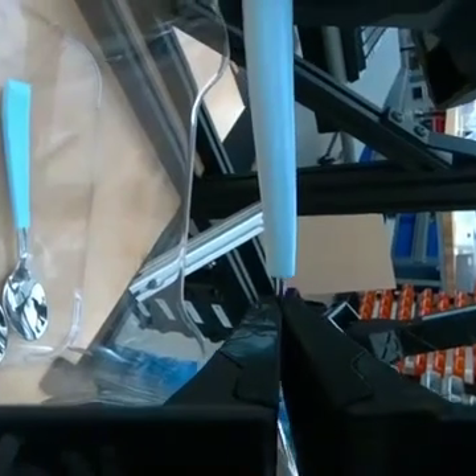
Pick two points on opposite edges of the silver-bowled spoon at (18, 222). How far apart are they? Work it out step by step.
Real size ≈ 16.2 cm
Edges: (8, 81), (27, 339)
Size in the image = √((27 − 8)² + (339 − 81)²) = 259 px
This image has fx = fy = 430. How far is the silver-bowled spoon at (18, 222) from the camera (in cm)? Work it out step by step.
Distance = focal length × real size / size in the image = 430 × 16.2 / 259 = 26.9 cm
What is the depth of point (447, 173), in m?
0.31
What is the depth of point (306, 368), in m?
0.07
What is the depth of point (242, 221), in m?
0.39
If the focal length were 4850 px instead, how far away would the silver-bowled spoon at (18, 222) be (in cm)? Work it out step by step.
Distance = focal length × real size / size in the image = 4850 × 16.2 / 259 = 303.4 cm
